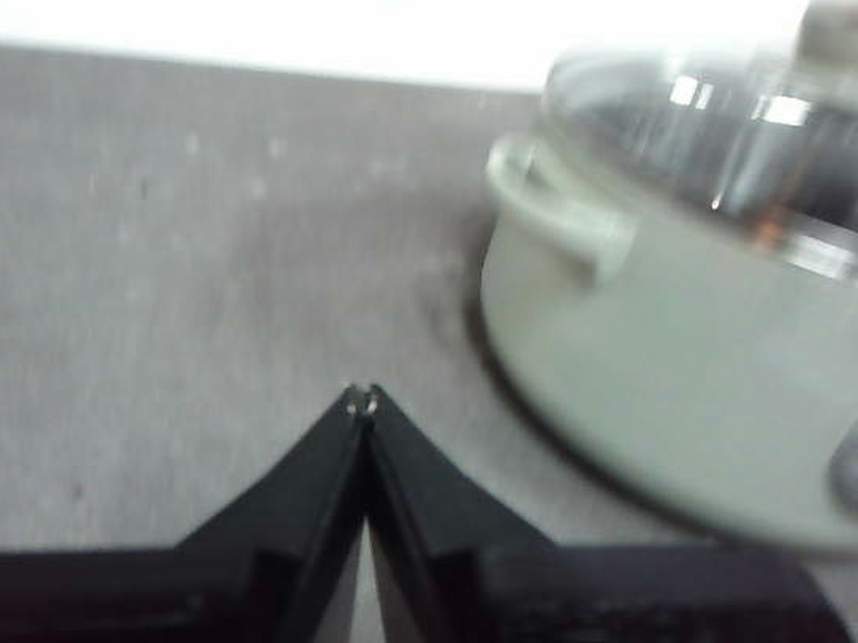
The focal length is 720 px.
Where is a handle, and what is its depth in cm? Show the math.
Position in the image: (561, 203)
Edge pixels: (491, 151), (623, 260)
Apparent size = √((623 - 491)² + (260 - 151)²) = 171 px
True size ≈ 7.1 cm
Distance = focal length × true size / apparent size = 720 × 7.1 / 171 = 29.9 cm
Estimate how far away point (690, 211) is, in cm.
25.4
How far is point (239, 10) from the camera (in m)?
0.713
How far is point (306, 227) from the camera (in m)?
0.483
